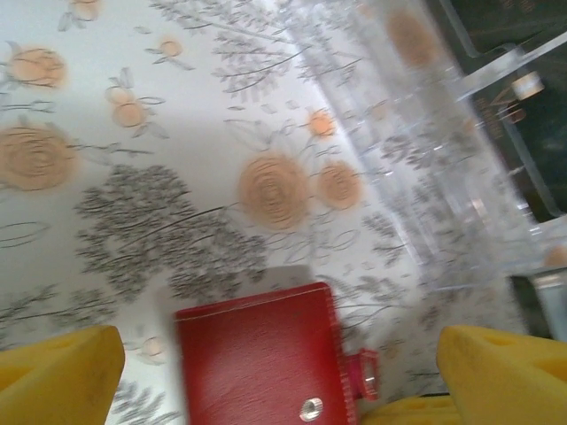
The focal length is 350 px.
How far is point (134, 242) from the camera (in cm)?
14.7
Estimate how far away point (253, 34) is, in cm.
19.5
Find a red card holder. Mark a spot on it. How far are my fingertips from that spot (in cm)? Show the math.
Where the fingertips would meet: at (293, 339), depth ≈ 9.4 cm
Red card holder: at (264, 363), depth ≈ 14.5 cm
Ahead = object depth − fingertip depth = 14.5 − 9.4 = 5.1 cm
Right of the fingertips ≈ -1.1 cm
Down from the fingertips ≈ 2.9 cm
Total distance = √(ahead² + right² + down²) = √(5.1² + (-1.1)² + 2.9²) = 6.0 cm
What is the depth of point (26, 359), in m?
0.067
